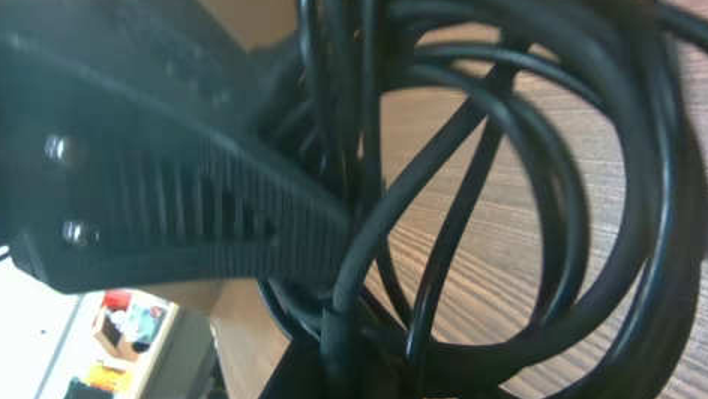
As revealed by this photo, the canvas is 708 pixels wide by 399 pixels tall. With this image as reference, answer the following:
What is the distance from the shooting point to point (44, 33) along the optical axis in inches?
3.40

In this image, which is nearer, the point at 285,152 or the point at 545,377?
the point at 285,152

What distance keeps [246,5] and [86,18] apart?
784 mm

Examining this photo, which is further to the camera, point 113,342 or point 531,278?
point 113,342

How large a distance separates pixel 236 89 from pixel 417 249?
0.30m

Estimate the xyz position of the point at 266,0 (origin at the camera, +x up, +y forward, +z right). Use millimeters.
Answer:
(343, 820, -152)

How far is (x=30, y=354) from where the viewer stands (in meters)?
2.16

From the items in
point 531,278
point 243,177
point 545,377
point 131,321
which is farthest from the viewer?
point 131,321

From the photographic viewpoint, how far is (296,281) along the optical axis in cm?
10.0

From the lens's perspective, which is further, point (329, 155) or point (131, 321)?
point (131, 321)

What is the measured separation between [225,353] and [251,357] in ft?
0.40

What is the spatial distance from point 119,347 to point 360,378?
7.271 ft

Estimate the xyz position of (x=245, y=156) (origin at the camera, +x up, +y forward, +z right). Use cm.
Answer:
(0.8, 8.8, -2.0)

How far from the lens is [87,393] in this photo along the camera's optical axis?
2.05m

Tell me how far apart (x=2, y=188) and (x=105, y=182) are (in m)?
0.03

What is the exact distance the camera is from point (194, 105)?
9.0 centimetres

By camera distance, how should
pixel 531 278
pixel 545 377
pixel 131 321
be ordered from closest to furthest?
pixel 545 377
pixel 531 278
pixel 131 321

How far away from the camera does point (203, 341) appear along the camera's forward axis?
6.774 feet

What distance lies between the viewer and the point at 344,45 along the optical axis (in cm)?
9.2

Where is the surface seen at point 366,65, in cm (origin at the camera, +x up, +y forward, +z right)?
(2.6, 9.2, 0.2)

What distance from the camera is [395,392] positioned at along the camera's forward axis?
70mm

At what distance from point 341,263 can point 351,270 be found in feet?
0.04

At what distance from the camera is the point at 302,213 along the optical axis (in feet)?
0.30
